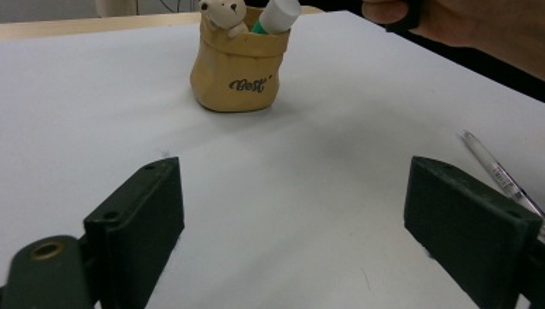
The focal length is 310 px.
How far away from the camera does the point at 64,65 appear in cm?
28.9

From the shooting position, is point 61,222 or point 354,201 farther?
point 354,201

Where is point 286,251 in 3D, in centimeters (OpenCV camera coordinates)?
(0.9, 5.9, 18.7)

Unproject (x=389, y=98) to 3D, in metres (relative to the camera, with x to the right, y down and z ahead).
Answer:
(0.144, -0.070, 0.376)

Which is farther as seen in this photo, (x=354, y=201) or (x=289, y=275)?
(x=354, y=201)

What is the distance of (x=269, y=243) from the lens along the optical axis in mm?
189

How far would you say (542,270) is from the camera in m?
0.06

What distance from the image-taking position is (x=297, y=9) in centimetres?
24.4

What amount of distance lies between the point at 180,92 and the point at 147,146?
3.31 inches

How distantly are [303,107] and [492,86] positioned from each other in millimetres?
349

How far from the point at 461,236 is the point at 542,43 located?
0.659 ft

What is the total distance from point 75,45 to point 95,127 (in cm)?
14.9

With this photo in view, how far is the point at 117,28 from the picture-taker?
41.5 centimetres

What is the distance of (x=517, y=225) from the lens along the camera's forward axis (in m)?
0.06

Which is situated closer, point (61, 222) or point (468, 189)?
point (468, 189)

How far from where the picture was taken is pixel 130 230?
0.212 feet

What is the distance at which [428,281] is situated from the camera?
0.628ft

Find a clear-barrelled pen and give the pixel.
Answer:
(504,181)
